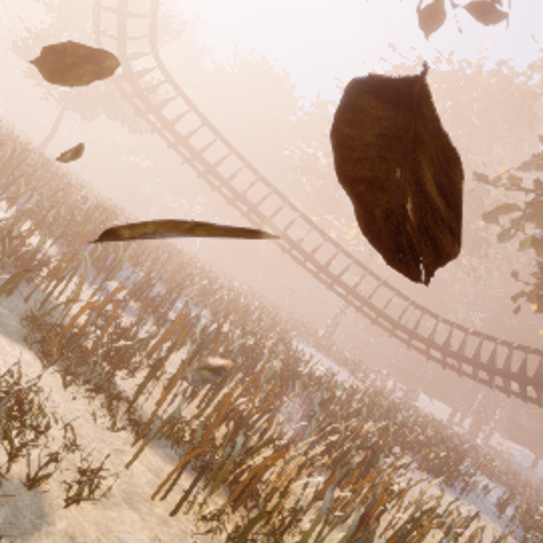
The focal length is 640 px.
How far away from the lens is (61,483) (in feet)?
19.6

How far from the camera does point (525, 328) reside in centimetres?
6061

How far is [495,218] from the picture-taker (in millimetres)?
18390

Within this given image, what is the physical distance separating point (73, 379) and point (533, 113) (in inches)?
1812

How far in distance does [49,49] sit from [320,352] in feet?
141

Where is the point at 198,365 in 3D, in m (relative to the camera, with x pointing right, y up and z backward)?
(-0.60, -0.80, -5.31)

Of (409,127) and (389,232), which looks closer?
(409,127)

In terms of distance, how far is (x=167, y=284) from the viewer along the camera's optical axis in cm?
2534

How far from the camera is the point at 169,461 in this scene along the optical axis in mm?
8304

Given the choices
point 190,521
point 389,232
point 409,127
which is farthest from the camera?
point 190,521

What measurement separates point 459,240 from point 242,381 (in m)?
15.3

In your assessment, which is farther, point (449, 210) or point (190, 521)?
point (190, 521)

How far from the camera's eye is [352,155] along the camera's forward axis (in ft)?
3.20

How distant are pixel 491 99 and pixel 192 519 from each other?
4878cm

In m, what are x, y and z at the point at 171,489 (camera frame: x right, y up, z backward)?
(-1.10, -2.46, -7.07)

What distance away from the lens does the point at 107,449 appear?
292 inches

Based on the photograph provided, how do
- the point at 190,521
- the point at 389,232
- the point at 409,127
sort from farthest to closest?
the point at 190,521 → the point at 389,232 → the point at 409,127

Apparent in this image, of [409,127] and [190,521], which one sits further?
[190,521]

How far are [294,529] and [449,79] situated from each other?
46.0 meters

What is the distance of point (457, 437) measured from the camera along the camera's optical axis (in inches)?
1769

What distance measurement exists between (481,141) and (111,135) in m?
37.7

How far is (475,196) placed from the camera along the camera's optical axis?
4457 cm

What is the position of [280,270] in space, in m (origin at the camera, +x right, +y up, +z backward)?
(1.14, -0.19, -74.52)
